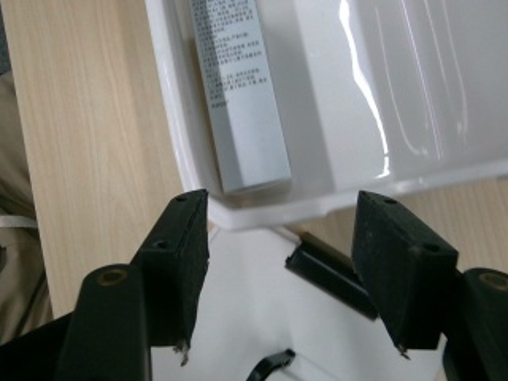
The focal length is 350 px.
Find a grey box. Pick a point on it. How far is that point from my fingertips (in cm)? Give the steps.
Where the fingertips would meet: at (274, 210), depth ≈ 11.2 cm
Grey box: at (240, 96), depth ≈ 17.6 cm
Forward = object depth − fingertip depth = 17.6 − 11.2 = 6.4 cm
Right of the fingertips ≈ -1.2 cm
Down from the fingertips ≈ -5.4 cm
Distance = √(forward² + right² + down²) = √(6.4² + (-1.2)² + (-5.4)²) = 8.5 cm
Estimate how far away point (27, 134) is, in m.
0.278
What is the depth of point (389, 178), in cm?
25.9
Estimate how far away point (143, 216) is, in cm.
26.8
